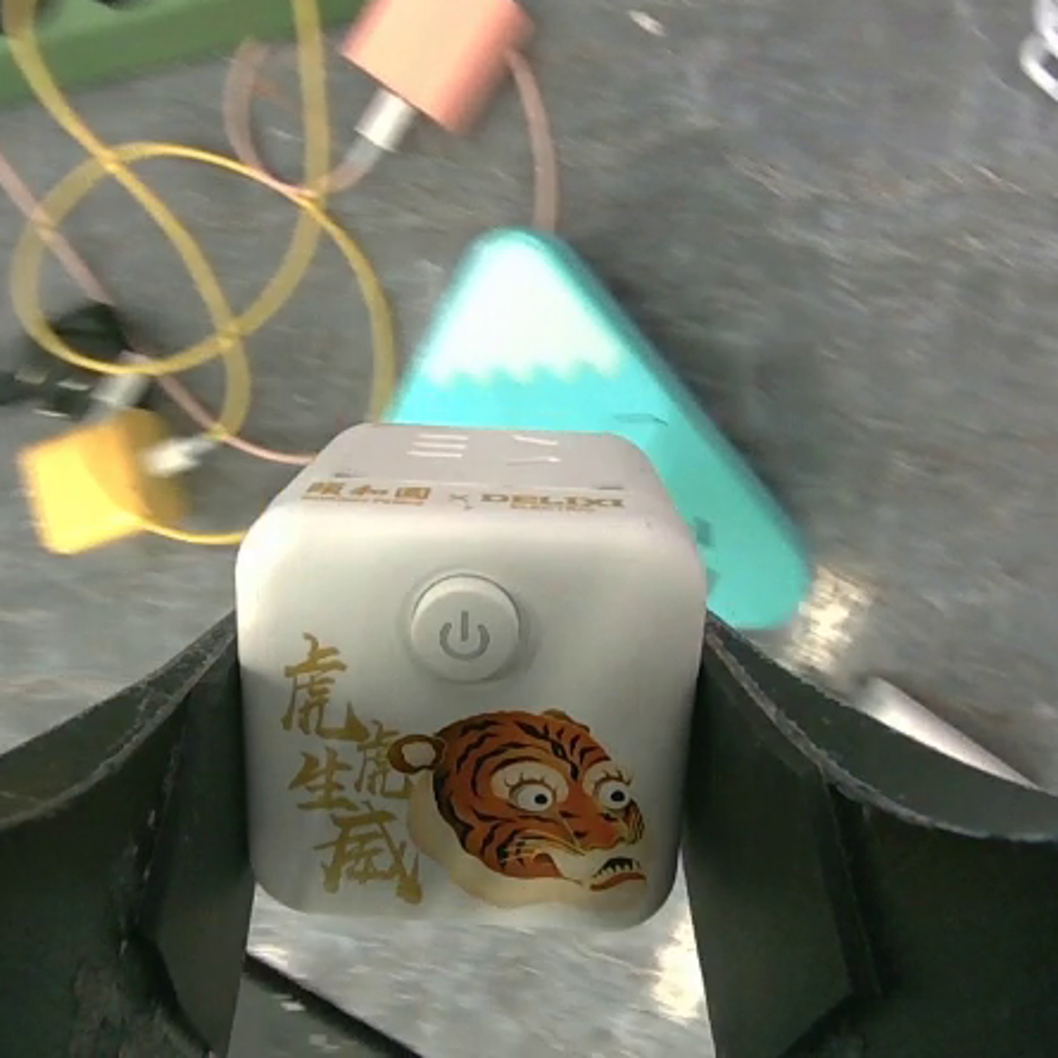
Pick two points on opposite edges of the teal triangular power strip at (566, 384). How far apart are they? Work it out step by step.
Real span ≈ 11.7 cm
Edges: (438, 308), (789, 518)
Span in pixels = sqrt((789 - 438)^2 + (518 - 308)^2) = 409 px
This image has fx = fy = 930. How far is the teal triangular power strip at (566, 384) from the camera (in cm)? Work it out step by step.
Depth = focal length * real span / span in pixels = 930 * 11.7 / 409 = 26.6 cm
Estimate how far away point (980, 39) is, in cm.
26.8
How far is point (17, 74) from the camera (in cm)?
33.9
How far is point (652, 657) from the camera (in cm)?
10.8
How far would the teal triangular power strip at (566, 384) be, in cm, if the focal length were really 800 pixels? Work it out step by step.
Depth = focal length * real span / span in pixels = 800 * 11.7 / 409 = 22.9 cm
